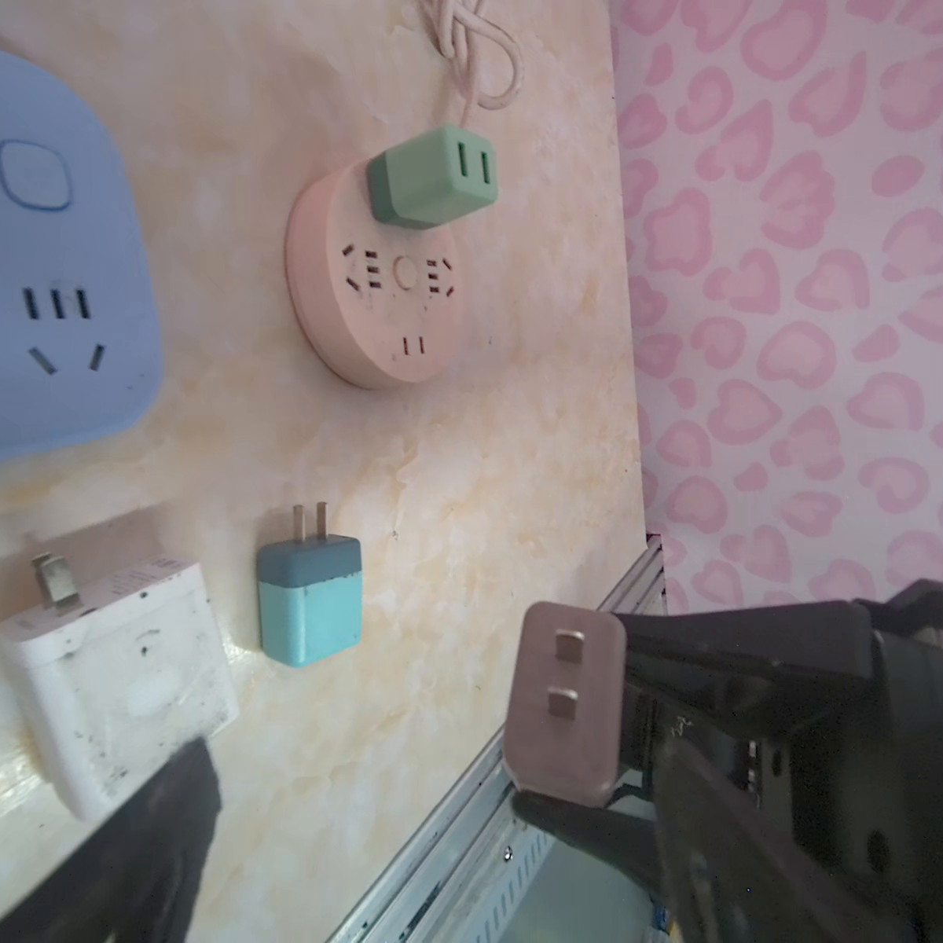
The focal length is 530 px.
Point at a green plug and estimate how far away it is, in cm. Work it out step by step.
Pixel: (433, 178)
Edge pixels: (371, 203), (493, 155)
Span in the image = √((493 − 371)² + (203 − 155)²) = 131 px
Physical span ≈ 5.8 cm
Distance = focal length × physical span ÷ span in the image = 530 × 5.8 ÷ 131 = 23.5 cm
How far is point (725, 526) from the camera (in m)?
0.666
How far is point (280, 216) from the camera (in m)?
0.238
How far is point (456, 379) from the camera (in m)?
0.346
